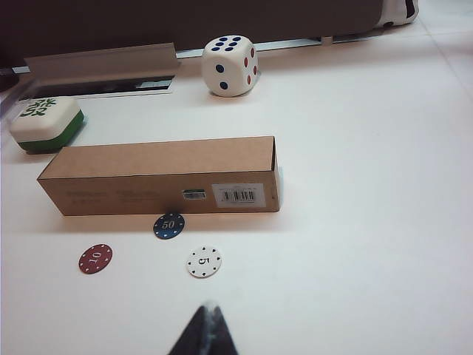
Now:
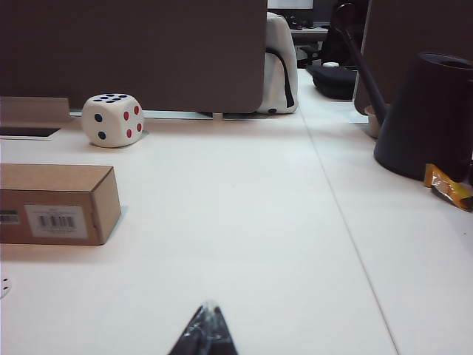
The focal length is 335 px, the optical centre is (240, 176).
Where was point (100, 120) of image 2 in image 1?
[221, 70]
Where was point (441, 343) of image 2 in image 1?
out of view
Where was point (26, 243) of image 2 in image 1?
[211, 212]
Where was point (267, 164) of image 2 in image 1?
[405, 101]
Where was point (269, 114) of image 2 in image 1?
[384, 28]
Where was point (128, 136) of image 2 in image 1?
[248, 82]
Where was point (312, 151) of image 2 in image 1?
[453, 78]
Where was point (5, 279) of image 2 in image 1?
[213, 250]
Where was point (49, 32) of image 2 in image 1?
out of view
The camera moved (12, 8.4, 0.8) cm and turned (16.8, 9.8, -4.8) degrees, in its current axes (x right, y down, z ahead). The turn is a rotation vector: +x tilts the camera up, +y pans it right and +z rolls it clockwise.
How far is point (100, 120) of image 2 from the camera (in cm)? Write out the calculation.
Same point in image 1: (221, 70)
Lens distortion: small
Without the rotation = (221, 70) rotated by (-16.8, -9.8, 4.8) degrees = (169, 167)
Shift in x = 169 − 100 = 69 px
Pixels from centre = 169 − 240 = -71 px
Depth = (focal length × move right − pixels from centre × move ahead) / shift = (335 × 12 − (-71) × 0.8) / 69 = (4020 − (-56.8)) / 69 = 4076.8 / 69 = 59.1 cm
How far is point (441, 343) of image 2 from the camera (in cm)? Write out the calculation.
Same point in image 1: out of view, so can't triangulate
Estimated depth ≈ 26.6 cm
